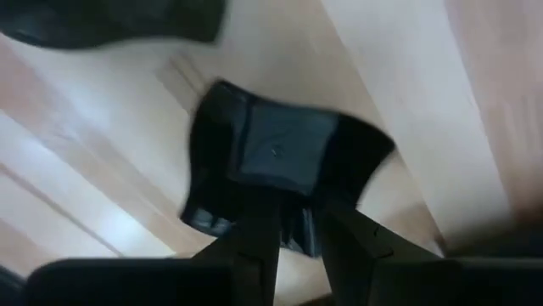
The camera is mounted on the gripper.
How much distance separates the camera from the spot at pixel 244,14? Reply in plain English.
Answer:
From where the picture was taken, the spot at pixel 244,14 is about 13.1 cm away.
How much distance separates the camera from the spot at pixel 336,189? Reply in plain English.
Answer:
From where the picture was taken, the spot at pixel 336,189 is about 15.8 cm away.
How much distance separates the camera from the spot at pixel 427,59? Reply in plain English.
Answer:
From where the picture was taken, the spot at pixel 427,59 is about 13.7 cm away.
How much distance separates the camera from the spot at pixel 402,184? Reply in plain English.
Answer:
From where the picture was taken, the spot at pixel 402,184 is about 17.8 cm away.
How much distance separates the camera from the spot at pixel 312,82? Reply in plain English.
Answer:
From where the picture was taken, the spot at pixel 312,82 is about 14.7 cm away.
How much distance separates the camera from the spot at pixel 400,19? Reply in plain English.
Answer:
From where the picture was taken, the spot at pixel 400,19 is about 12.9 cm away.
